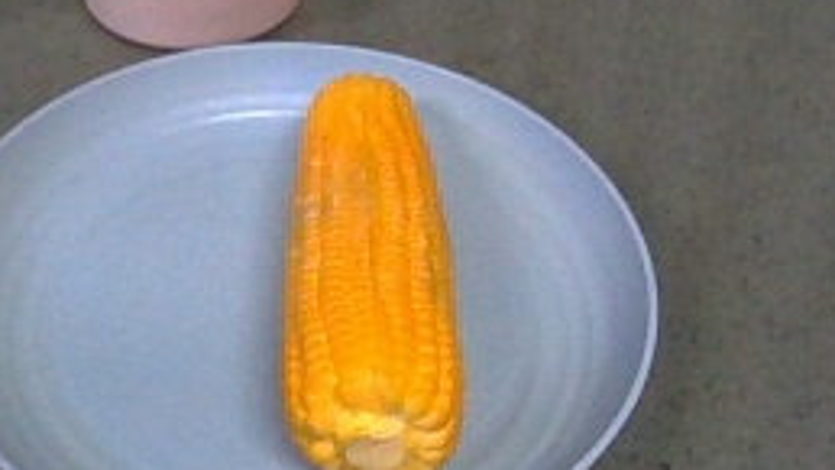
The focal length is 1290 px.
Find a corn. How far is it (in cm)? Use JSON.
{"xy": [370, 341], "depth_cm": 34.3}
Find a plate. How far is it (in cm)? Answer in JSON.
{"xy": [105, 257], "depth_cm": 43.1}
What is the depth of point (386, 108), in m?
0.436
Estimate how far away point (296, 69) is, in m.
0.489
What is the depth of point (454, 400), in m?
0.343
